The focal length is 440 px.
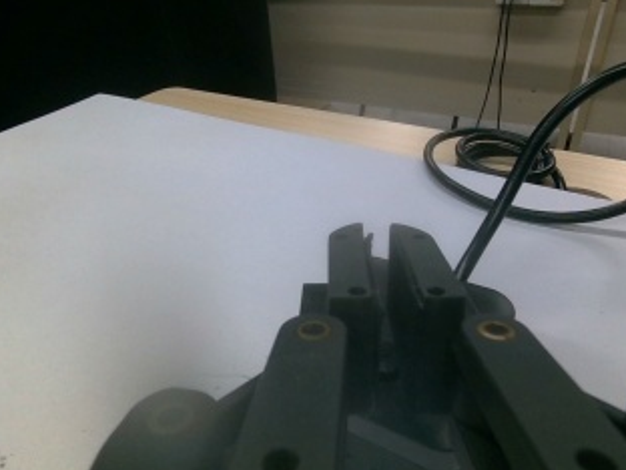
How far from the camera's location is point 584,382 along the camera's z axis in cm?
17.0

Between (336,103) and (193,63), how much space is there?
676 millimetres

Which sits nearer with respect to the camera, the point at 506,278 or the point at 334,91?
the point at 506,278

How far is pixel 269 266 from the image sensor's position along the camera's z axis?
0.828 feet

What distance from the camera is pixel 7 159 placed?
16.61 inches

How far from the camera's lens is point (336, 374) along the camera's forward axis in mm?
60

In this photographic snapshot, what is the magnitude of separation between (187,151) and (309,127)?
0.126m

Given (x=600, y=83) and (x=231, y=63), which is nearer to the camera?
(x=600, y=83)

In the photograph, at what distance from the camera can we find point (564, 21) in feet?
3.618

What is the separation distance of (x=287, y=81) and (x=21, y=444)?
1.674 meters

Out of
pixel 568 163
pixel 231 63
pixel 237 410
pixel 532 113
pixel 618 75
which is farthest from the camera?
pixel 532 113

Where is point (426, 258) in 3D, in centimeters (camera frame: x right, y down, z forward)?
(2.3, 0.5, 8.9)

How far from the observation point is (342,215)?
0.285 meters

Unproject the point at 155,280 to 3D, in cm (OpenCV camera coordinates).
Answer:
(-8.9, 2.6, 25.4)

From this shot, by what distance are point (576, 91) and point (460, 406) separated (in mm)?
166

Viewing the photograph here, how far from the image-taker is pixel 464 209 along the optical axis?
0.274 meters

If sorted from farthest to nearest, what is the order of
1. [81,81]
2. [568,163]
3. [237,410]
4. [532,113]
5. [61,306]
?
[532,113] → [81,81] → [568,163] → [61,306] → [237,410]

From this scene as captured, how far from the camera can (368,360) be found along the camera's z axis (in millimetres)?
81

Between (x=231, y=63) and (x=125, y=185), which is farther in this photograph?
(x=231, y=63)

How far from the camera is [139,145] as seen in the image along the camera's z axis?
16.35 inches

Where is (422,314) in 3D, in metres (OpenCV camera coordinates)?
(0.019, 0.014, 0.075)

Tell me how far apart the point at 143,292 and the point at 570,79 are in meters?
1.313

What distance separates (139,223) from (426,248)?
10.05 inches
